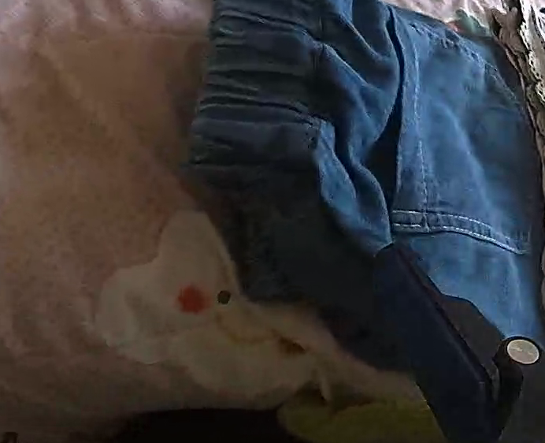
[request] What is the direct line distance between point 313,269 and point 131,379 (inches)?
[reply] 3 inches.
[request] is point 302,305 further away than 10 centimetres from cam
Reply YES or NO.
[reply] YES.
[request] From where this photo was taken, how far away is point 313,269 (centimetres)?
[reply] 16 centimetres.
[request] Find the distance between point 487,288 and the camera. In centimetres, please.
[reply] 18 centimetres.
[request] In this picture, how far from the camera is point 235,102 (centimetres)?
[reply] 14 centimetres.
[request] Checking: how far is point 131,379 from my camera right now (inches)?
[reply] 6 inches.
